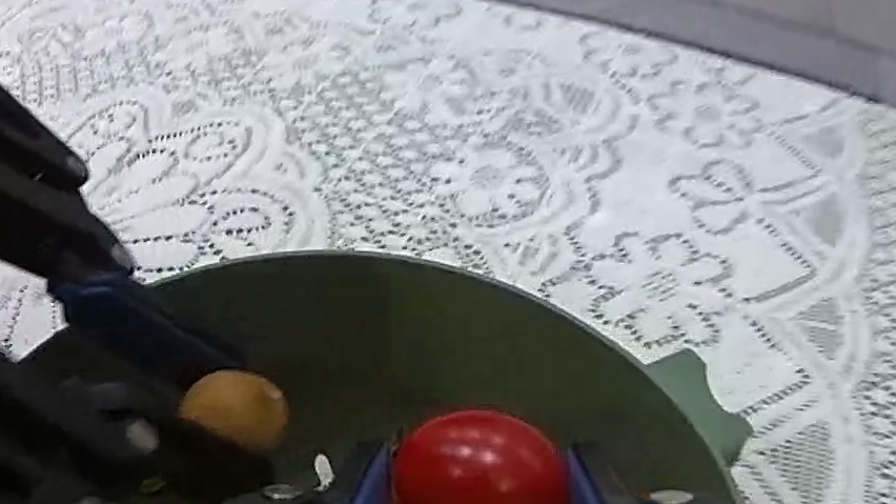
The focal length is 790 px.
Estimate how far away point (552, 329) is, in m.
0.201
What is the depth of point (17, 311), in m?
0.300
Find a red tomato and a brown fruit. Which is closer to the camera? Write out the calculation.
Red tomato: at (482, 479), depth ≈ 13.0 cm
Brown fruit: at (230, 403), depth ≈ 18.0 cm
Comparison: 13.0 < 18.0
Closer: red tomato
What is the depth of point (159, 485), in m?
0.145
